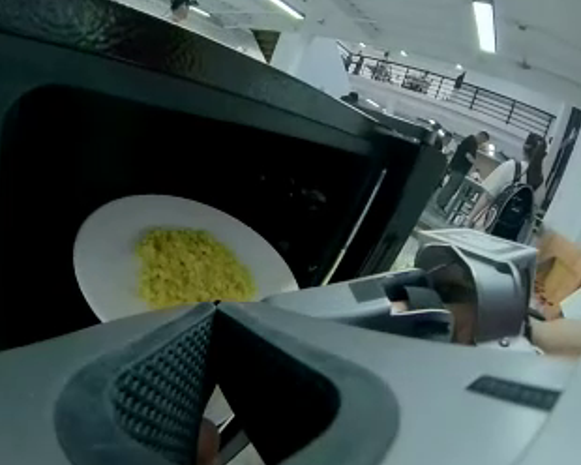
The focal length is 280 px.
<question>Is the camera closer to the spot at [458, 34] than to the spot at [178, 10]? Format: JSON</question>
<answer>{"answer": false}</answer>
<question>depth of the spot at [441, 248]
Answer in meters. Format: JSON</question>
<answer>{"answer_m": 0.18}</answer>
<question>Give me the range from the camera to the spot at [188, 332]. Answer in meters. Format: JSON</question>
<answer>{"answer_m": 0.09}</answer>
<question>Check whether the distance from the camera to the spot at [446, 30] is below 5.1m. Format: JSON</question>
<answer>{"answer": true}</answer>
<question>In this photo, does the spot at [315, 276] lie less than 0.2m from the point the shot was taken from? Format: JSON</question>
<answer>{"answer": false}</answer>
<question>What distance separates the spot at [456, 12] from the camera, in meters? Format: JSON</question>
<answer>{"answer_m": 2.59}</answer>
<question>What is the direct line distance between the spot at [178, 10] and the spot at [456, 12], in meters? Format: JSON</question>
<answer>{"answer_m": 3.13}</answer>
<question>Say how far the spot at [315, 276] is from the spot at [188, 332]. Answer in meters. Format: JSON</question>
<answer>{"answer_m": 0.27}</answer>
